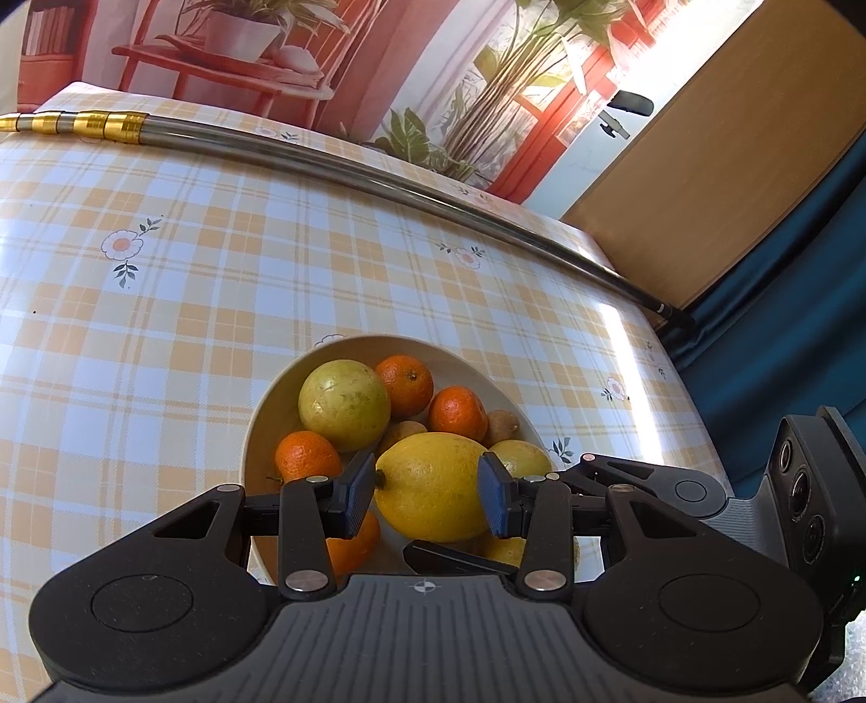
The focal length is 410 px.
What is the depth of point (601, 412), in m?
0.380
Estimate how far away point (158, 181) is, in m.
0.254
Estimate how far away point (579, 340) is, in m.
0.439
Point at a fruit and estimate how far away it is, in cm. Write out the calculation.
Location: (344, 404)
Endpoints: (307, 376), (383, 430)
Size in pixels = √((383 - 307)² + (430 - 376)²) = 93 px
True size ≈ 4.7 cm
Depth = focal length × true size / size in pixels = 410 × 4.7 / 93 = 20.7 cm
